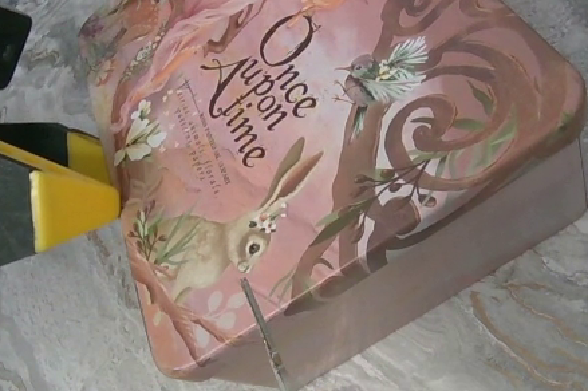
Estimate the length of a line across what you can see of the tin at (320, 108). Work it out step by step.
True span ≈ 17.8 cm
Endpoints: (122, 227), (500, 1)
Span in the image = sqrt((500 - 122)^2 + (227 - 1)^2) = 440 px
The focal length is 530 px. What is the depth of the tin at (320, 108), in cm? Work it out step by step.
Depth = focal length * true span / span in the image = 530 * 17.8 / 440 = 21.4 cm
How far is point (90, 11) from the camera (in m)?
0.52
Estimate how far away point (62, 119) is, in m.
0.47
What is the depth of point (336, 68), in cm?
20.6
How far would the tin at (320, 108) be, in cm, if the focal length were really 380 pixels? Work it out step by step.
Depth = focal length * true span / span in the image = 380 * 17.8 / 440 = 15.4 cm
